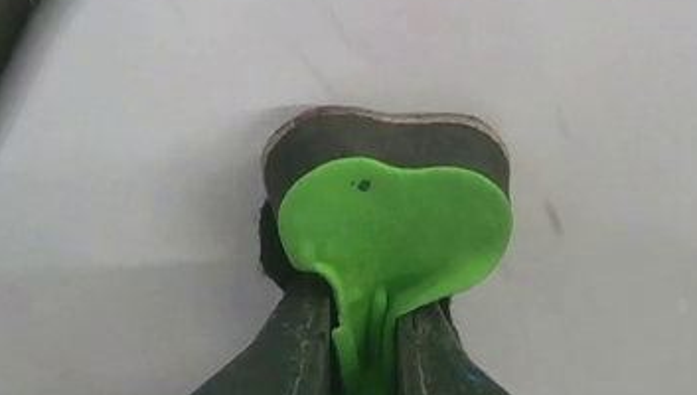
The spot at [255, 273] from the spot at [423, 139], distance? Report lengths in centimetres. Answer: about 4.7 centimetres
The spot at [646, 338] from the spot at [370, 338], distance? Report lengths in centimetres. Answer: about 6.3 centimetres
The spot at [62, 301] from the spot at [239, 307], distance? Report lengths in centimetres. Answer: about 3.3 centimetres
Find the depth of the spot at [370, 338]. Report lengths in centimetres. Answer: about 12.7 centimetres
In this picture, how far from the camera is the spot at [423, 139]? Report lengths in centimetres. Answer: about 12.2 centimetres
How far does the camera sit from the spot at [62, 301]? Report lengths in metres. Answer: about 0.160 metres
